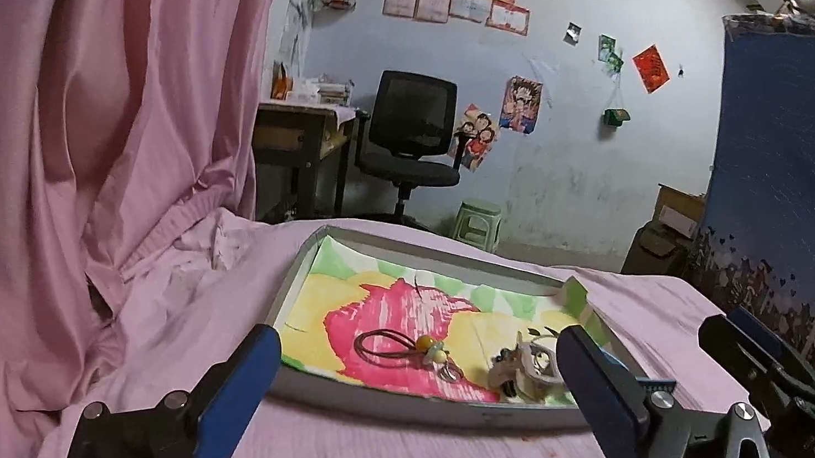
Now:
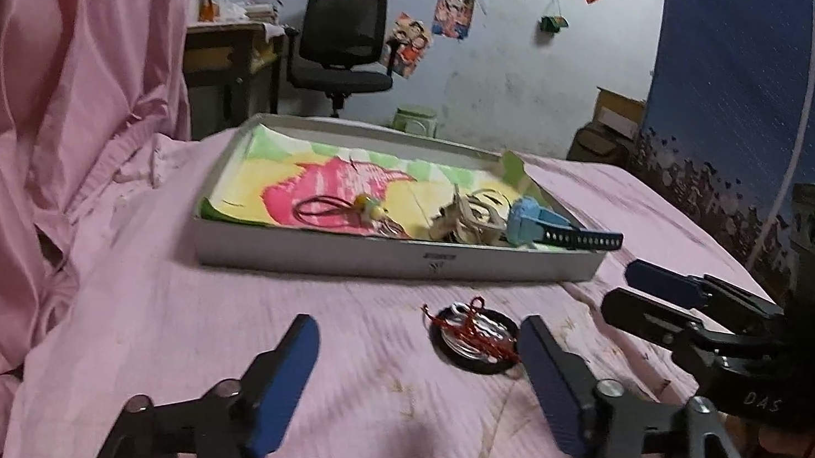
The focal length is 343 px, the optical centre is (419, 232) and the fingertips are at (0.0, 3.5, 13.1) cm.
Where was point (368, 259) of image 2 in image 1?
[427, 415]
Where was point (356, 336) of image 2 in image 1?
out of view
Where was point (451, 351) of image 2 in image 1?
out of view
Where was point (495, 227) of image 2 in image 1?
[553, 381]
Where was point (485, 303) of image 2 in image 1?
out of view
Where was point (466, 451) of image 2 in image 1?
out of view
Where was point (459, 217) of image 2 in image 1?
[519, 368]
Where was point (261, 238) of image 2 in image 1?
[323, 387]
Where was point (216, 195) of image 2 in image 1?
[279, 318]
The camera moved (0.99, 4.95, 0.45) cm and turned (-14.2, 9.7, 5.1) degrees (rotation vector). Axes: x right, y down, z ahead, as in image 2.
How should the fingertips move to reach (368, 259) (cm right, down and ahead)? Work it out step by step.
Match in image 1: (427, 415)
Lens distortion: too large to triangulate
Depth by eye ≈ 21.7 cm
Right of the camera = (x - centre x) × depth / focal length = (368 - 419) × 21.7 / 343 = -3.2 cm
Down from the camera = (y - centre y) × depth / focal length = (259 - 232) × 21.7 / 343 = 1.7 cm
Offset = (right, down, depth) - fingertips = (-3.2, 1.7, 21.7) - (0.0, 3.5, 13.1) = (-3.2, -1.8, 8.6) cm
Between the fingers? no
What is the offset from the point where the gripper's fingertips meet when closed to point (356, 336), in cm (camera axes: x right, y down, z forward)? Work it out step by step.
Match in image 1: out of view, so can't triangulate
Depth by eye ≈ 17.4 cm
Right of the camera ≈ -3.3 cm
Down from the camera ≈ 5.6 cm
Offset = (right, down, depth) - fingertips = (-3.3, 5.6, 17.4) - (0.0, 3.5, 13.1) = (-3.3, 2.1, 4.3) cm
Between the fingers? no
